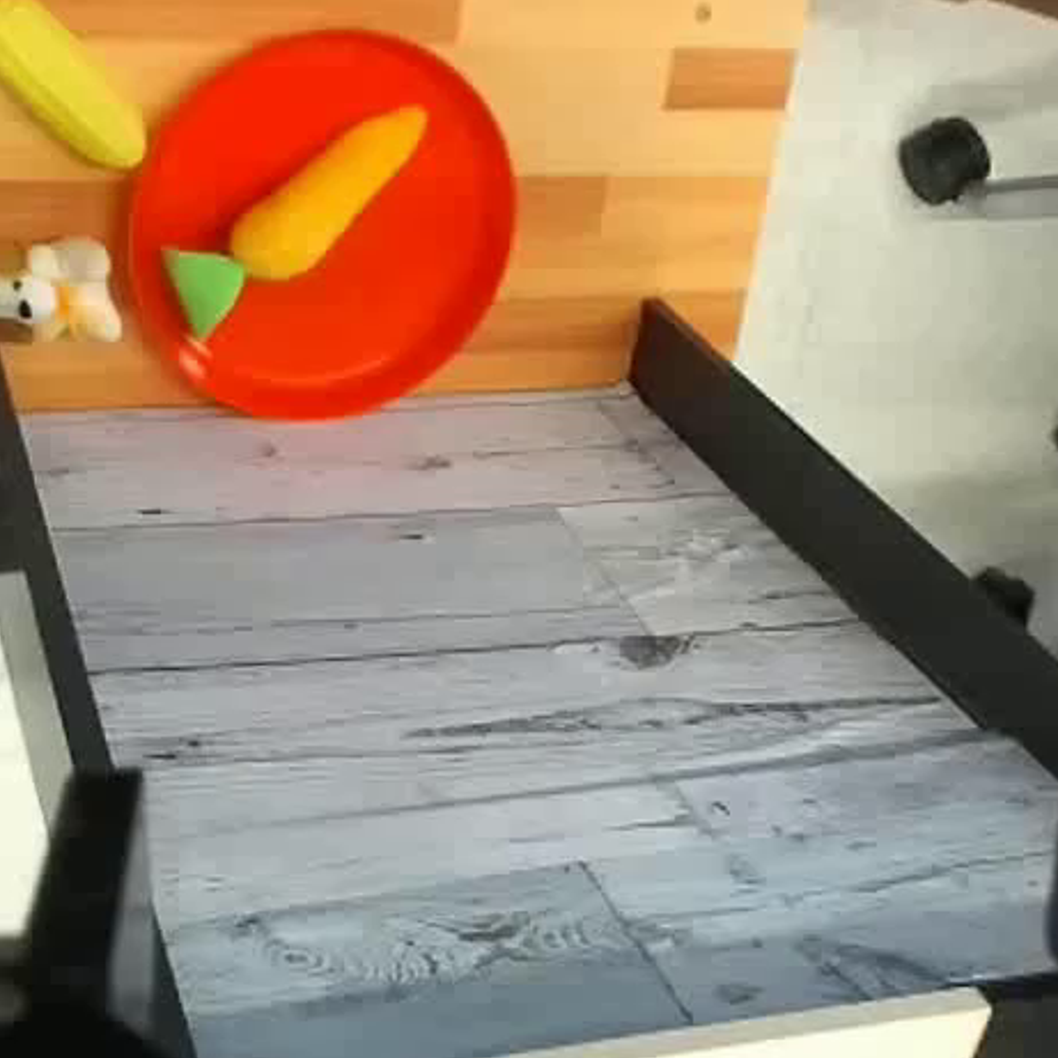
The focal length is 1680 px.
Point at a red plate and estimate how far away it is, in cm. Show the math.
Location: (441, 281)
Endpoints: (120, 226), (517, 226)
Span in pixels = 517 - 120 = 397 px
True span ≈ 18.4 cm
Distance = focal length * true span / span in pixels = 1680 * 18.4 / 397 = 77.9 cm
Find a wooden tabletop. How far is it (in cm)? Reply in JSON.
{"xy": [627, 26], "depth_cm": 77.1}
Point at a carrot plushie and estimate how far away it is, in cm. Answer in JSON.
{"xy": [327, 198], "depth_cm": 75.9}
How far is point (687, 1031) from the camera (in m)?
0.48
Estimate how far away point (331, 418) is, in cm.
81.5
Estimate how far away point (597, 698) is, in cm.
62.6
